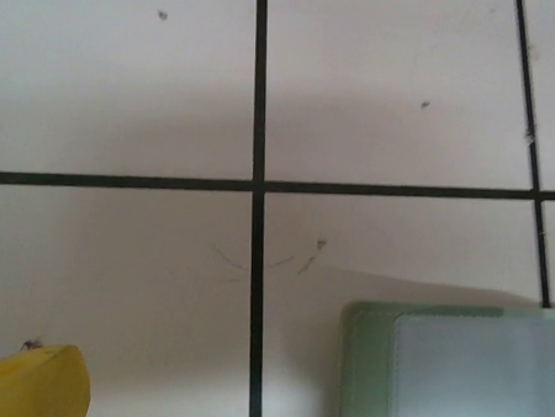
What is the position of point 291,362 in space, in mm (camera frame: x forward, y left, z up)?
(149, -5, -46)

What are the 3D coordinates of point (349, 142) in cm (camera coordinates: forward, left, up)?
(16.2, -2.4, 2.2)

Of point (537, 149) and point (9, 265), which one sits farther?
point (537, 149)

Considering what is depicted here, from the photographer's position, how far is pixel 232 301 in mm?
150

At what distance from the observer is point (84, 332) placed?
0.473 ft

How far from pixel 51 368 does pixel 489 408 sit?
13.1 centimetres

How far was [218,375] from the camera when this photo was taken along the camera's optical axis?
146 millimetres

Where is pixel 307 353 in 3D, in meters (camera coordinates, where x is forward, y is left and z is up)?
(0.150, -0.009, -0.044)

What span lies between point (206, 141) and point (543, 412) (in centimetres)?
14.0

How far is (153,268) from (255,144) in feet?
0.162

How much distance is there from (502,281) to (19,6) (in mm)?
180

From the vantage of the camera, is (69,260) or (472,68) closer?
(69,260)

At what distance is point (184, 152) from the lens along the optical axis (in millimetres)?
155

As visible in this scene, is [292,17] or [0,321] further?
[292,17]

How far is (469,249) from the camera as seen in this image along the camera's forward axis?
16.1 centimetres

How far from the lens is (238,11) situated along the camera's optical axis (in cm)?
16.5

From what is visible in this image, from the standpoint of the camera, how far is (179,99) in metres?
0.158

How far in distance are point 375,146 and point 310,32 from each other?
0.045 m

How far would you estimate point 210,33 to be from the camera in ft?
0.532

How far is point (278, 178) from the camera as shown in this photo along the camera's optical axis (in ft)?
0.517

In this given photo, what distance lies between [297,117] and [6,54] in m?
0.091
